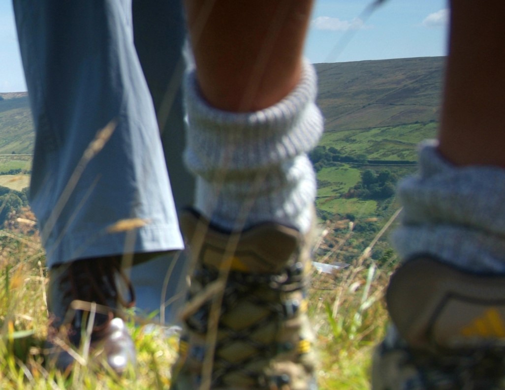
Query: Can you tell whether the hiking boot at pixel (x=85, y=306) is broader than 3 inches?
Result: yes
